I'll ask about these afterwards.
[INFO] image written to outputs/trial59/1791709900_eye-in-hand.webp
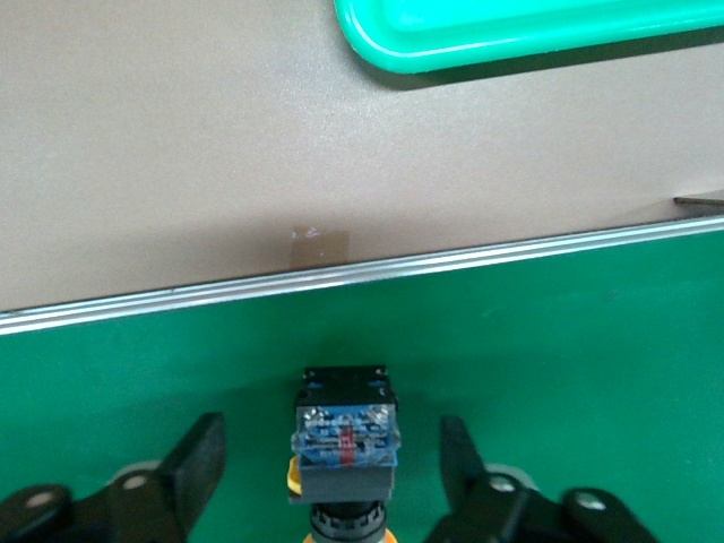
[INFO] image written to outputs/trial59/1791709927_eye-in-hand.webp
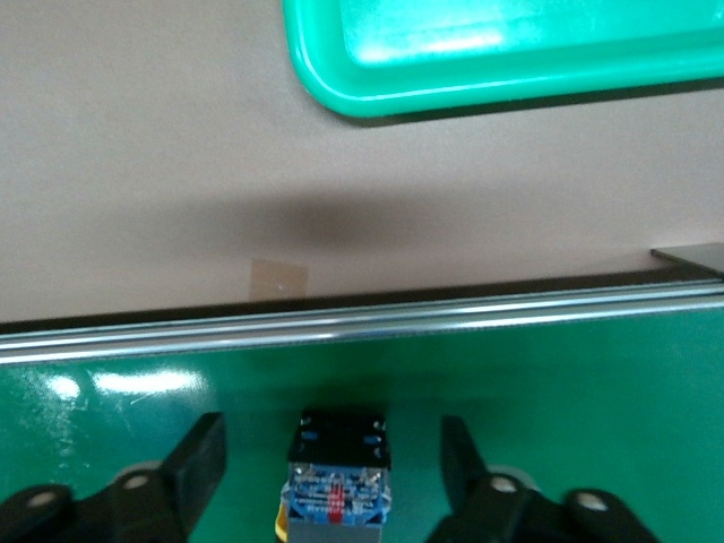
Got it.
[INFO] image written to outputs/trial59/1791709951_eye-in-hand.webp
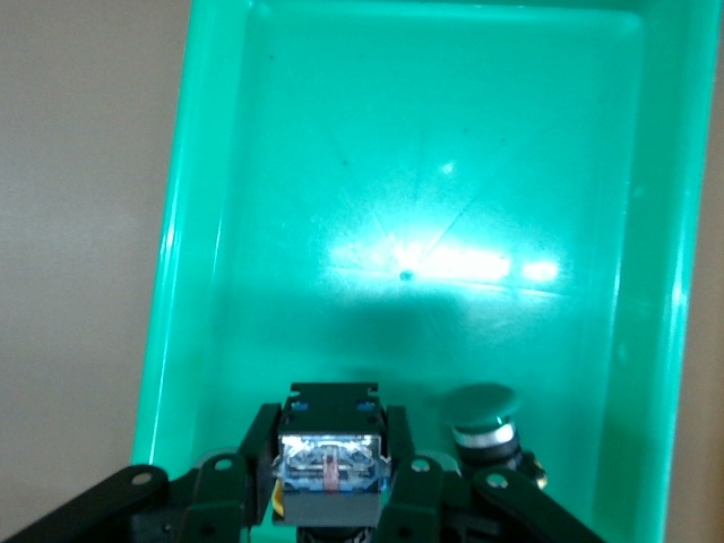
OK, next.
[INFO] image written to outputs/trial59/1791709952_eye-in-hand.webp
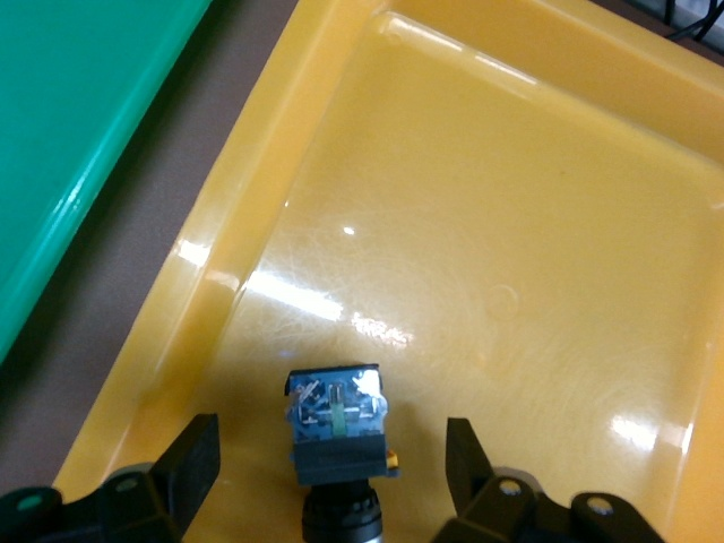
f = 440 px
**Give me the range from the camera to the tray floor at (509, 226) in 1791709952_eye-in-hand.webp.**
~20.5 centimeters

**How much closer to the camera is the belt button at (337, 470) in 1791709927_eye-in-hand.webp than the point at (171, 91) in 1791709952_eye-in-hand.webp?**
3.5 centimeters

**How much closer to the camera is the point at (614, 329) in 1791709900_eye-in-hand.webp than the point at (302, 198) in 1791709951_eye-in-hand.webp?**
7.2 centimeters

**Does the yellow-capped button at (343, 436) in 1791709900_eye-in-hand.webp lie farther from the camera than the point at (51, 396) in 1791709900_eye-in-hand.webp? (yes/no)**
no

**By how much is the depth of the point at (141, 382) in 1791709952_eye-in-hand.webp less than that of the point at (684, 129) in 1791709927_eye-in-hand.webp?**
5.1 centimeters

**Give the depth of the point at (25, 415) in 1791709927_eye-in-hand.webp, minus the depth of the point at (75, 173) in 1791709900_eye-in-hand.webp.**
-4.6 centimeters

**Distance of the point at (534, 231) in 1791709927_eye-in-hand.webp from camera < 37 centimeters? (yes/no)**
yes

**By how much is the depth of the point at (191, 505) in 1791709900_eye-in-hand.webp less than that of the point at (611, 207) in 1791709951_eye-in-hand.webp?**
9.5 centimeters

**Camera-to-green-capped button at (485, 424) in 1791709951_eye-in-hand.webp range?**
~19.6 centimeters

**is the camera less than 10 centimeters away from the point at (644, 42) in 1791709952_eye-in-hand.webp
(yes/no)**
no

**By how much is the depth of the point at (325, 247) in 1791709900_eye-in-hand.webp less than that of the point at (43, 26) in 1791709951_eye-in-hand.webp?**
3.5 centimeters

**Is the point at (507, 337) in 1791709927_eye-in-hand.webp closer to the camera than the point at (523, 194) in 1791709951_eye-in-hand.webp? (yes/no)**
yes

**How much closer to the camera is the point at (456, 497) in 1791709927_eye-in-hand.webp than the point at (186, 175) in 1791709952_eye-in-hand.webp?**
6.3 centimeters

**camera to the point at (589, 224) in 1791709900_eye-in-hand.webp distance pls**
~22.9 centimeters

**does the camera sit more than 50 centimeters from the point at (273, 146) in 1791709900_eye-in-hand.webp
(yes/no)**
no

